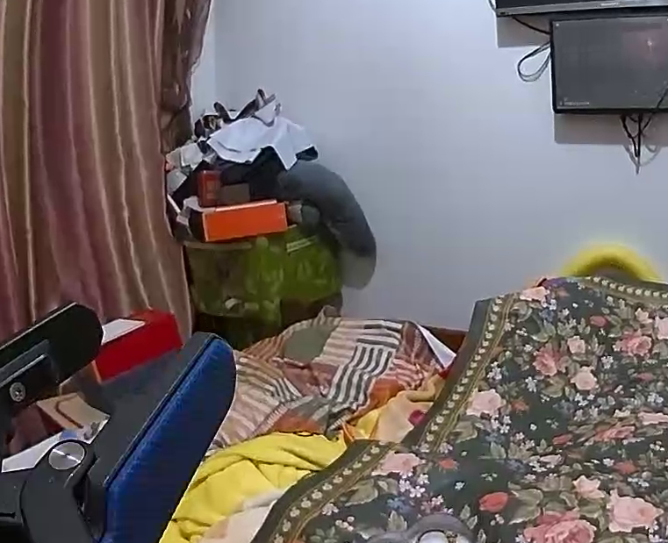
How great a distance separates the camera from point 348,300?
2.154 metres

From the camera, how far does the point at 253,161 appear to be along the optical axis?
175.5 cm

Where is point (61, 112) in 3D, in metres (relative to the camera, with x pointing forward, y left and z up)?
(1.688, 0.990, 0.504)

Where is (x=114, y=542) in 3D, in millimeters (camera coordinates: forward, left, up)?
(80, 40, -47)

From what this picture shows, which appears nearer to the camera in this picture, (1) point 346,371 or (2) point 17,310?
(1) point 346,371

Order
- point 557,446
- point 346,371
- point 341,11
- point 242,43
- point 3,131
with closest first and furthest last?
point 557,446 → point 346,371 → point 3,131 → point 341,11 → point 242,43

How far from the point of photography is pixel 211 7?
87.28 inches

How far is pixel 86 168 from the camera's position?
1773 millimetres

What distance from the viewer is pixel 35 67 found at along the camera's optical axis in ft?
5.207

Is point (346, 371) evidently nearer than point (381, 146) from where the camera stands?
Yes

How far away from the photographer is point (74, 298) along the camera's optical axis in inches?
69.20

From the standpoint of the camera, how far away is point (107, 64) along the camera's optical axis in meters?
1.780

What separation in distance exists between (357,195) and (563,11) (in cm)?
98.1

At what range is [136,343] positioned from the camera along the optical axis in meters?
1.291

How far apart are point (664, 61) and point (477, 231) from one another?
819 mm

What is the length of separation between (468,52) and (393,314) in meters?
0.991

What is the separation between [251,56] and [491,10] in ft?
3.457

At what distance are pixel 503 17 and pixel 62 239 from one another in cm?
164.8

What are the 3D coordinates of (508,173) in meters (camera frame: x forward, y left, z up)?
(1.637, -0.551, 0.309)

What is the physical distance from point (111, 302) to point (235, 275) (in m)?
0.491

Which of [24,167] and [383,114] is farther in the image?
[383,114]

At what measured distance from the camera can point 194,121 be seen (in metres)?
2.243

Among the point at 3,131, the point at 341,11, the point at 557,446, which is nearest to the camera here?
the point at 557,446
